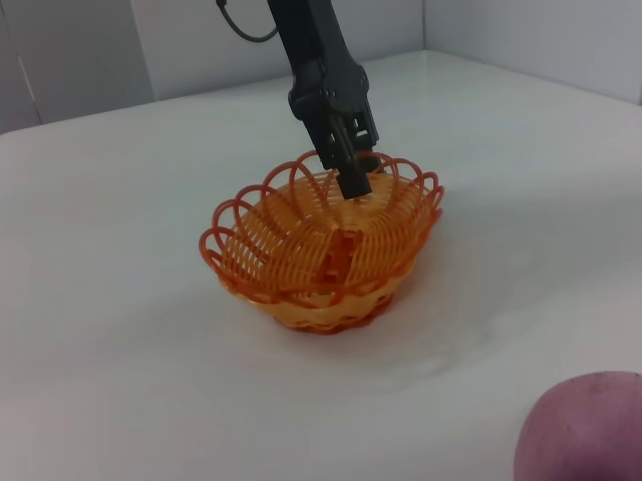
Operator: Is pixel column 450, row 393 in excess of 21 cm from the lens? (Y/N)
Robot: Y
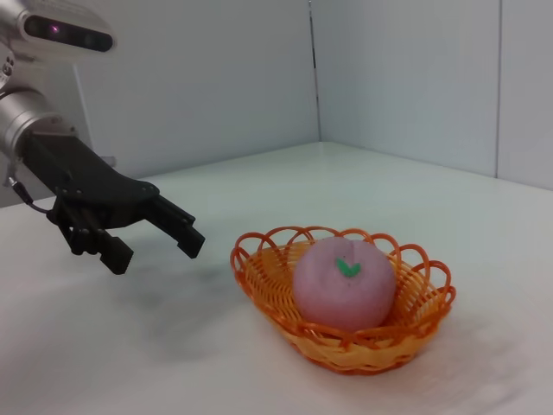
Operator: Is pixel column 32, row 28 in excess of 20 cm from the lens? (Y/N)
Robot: Y
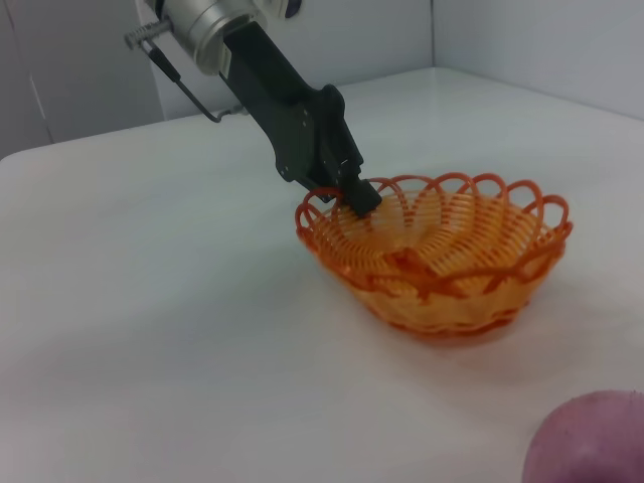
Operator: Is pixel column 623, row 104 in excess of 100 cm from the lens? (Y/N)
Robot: N
